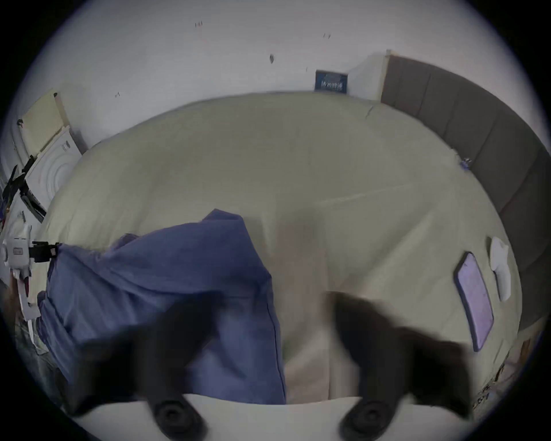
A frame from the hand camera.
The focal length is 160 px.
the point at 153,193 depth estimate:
22.3 cm
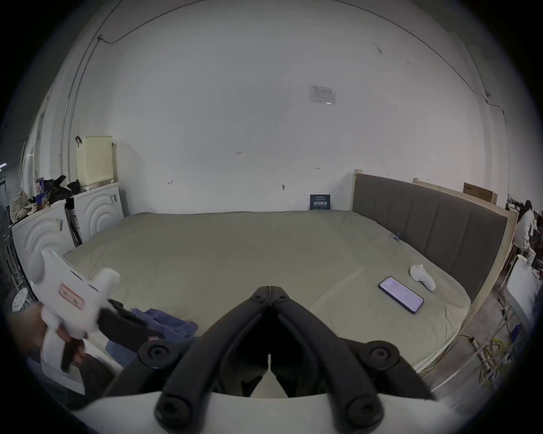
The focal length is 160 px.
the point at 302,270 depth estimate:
53.7 cm
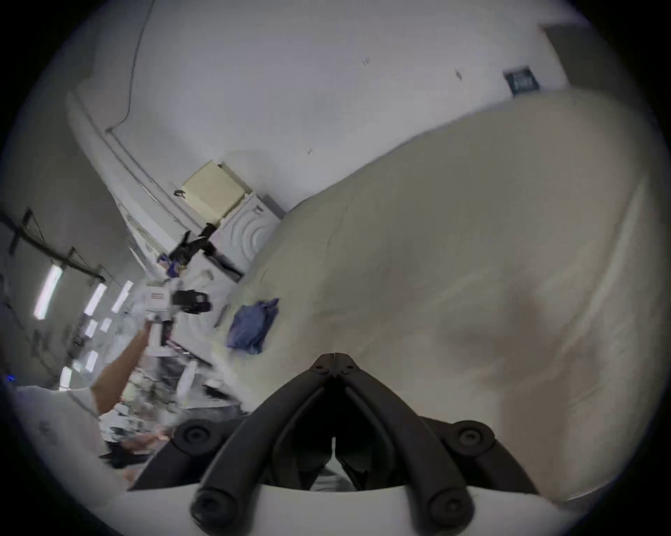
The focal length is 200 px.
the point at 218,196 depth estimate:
135.9 cm
